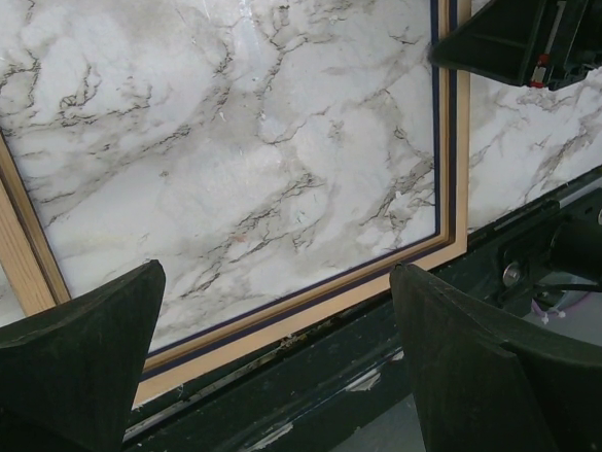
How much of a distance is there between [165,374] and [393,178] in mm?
231

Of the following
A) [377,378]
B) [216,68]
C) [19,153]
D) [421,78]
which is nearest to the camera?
[19,153]

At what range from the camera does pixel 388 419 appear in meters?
0.42

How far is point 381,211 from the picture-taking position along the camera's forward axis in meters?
0.34

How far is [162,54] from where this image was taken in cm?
22.7

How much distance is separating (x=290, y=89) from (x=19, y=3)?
0.502ft

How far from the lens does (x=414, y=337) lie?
4.81 inches

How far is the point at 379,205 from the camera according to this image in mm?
337

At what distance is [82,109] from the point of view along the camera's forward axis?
21.6 cm

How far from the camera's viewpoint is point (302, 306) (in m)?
0.33

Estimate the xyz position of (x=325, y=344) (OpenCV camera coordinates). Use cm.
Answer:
(2.1, 10.3, 35.0)

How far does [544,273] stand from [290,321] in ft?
1.10

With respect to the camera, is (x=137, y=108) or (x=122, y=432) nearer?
(x=122, y=432)

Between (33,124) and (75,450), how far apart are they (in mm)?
182

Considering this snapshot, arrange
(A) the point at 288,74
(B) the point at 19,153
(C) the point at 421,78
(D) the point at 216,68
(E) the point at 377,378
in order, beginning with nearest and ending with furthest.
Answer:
(B) the point at 19,153 → (D) the point at 216,68 → (A) the point at 288,74 → (C) the point at 421,78 → (E) the point at 377,378

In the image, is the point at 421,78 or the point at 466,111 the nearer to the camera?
the point at 421,78

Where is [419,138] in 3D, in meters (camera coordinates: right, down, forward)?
(0.099, -0.073, 0.338)

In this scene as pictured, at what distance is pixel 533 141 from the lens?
16.36 inches

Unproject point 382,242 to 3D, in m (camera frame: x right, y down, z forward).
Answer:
(0.070, 0.014, 0.350)

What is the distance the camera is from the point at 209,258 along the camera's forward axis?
0.905 ft

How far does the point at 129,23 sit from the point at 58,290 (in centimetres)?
15.7

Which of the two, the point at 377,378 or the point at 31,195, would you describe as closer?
the point at 31,195

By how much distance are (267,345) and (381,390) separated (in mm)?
150
